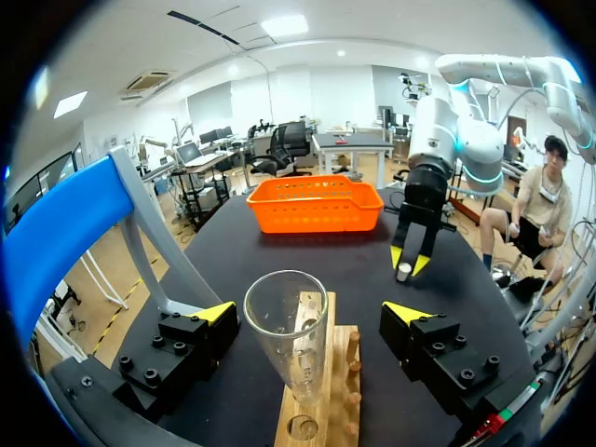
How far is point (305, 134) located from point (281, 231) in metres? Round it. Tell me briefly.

About 3.0 m apart.

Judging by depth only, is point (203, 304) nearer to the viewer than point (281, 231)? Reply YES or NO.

YES

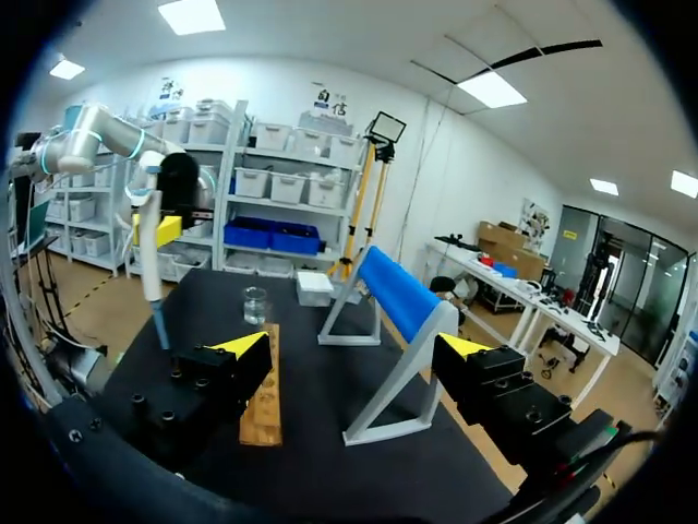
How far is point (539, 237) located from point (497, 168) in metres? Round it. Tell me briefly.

About 2.0 m apart.

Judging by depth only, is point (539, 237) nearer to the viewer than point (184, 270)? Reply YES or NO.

NO

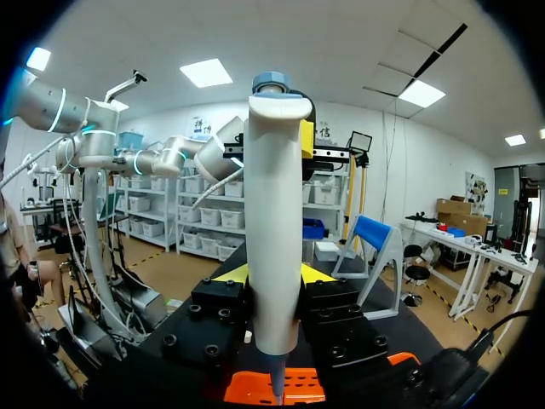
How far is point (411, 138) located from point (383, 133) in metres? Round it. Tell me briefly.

About 0.7 m apart.

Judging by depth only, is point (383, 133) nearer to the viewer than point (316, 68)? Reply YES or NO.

NO

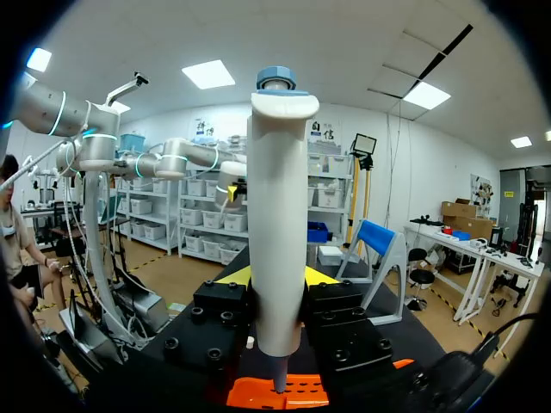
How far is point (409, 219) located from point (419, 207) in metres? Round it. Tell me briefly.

About 0.3 m apart.

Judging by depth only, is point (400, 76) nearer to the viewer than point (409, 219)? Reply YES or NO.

YES

